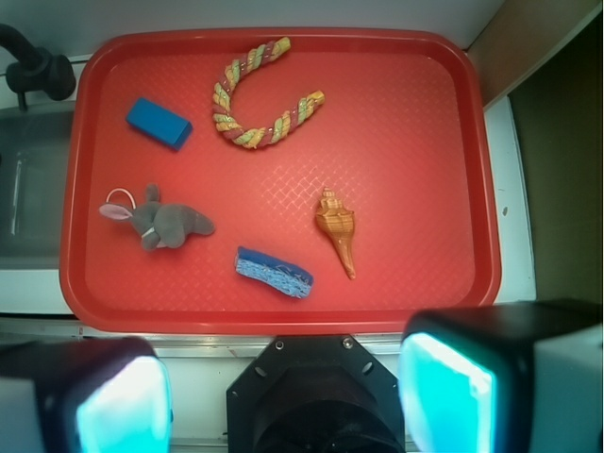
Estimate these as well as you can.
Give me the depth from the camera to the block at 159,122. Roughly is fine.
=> Approximately 30 centimeters.
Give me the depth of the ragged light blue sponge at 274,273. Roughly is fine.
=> Approximately 27 centimeters.
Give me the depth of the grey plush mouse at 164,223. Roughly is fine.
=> Approximately 26 centimeters.
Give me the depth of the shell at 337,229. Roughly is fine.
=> Approximately 28 centimeters.
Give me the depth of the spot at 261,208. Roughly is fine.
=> Approximately 30 centimeters.
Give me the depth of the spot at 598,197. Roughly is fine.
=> Approximately 23 centimeters.
